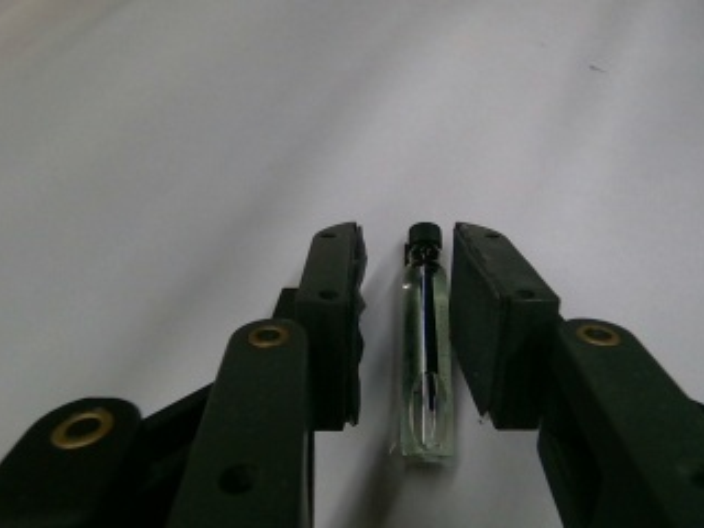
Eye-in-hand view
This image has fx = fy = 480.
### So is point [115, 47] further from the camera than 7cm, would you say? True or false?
true

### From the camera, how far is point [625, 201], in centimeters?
12.6cm

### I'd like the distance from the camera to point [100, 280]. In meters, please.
0.119m

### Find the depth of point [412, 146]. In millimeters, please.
136mm

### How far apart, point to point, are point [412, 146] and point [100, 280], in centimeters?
8.9cm

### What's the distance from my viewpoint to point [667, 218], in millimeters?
124mm

